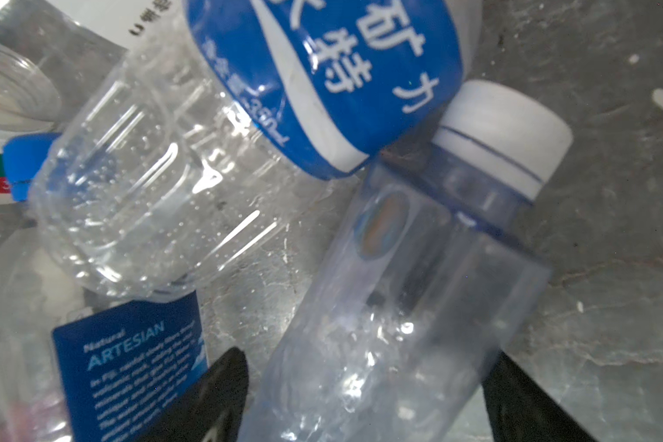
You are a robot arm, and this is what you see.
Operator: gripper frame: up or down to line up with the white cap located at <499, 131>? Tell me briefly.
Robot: You'd move up.
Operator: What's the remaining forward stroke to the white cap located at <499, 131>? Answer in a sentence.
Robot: For the fingertips to be even with the white cap located at <499, 131>, the arm must advance 6 mm.
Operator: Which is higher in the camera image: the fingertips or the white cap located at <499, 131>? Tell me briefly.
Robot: The white cap located at <499, 131> is higher in the camera image.
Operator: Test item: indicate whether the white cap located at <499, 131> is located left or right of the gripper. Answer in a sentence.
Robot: Relative to the end effector, the white cap located at <499, 131> falls on the right.
